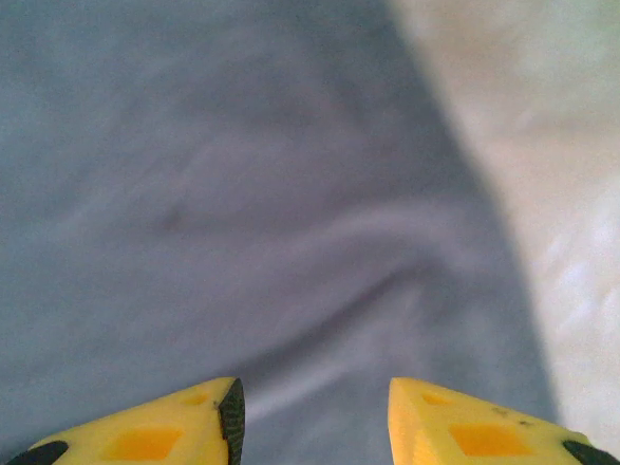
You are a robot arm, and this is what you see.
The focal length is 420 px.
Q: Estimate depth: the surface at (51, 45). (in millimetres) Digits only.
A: 179
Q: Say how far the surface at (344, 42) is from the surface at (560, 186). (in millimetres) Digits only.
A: 96
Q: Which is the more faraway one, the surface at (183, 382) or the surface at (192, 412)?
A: surface at (183, 382)
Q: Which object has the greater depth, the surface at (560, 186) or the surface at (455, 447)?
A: surface at (560, 186)
